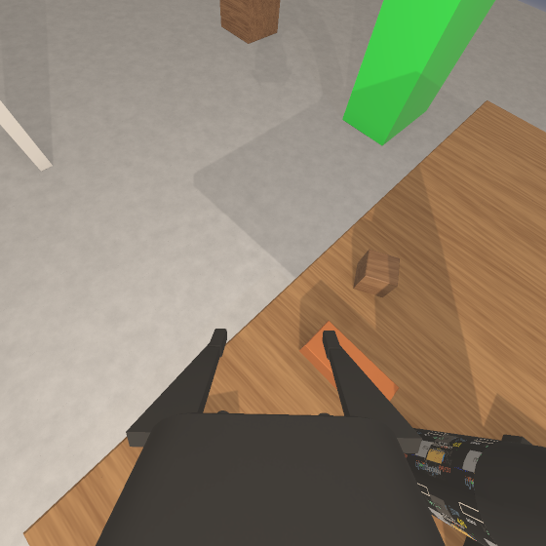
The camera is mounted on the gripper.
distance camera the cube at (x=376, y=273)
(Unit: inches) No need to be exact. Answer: 12in.
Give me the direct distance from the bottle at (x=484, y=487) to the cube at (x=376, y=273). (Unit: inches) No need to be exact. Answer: Roughly 8in in a straight line.
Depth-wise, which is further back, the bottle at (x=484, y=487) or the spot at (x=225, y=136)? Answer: The spot at (x=225, y=136), by depth.
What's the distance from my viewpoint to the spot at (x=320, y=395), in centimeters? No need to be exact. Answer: Its depth is about 28cm.
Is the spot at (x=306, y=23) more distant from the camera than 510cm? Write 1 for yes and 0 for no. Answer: 0
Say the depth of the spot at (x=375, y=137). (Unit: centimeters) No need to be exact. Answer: Somewhere near 153cm.
